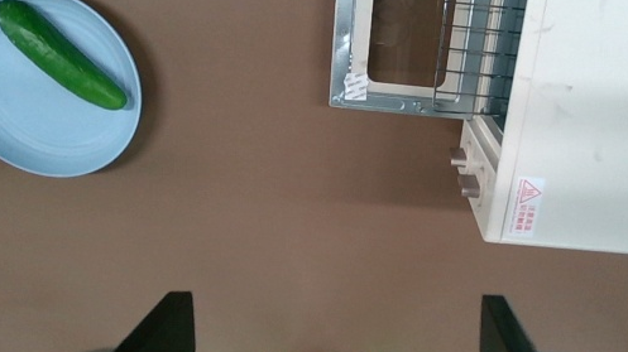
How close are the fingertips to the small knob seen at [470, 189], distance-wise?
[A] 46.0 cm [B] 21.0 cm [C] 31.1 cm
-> C
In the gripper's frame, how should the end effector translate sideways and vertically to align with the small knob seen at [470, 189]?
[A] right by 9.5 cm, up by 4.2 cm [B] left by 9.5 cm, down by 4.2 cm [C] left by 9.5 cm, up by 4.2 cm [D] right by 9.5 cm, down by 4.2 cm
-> D
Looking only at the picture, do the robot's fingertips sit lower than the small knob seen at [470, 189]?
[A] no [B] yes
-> B
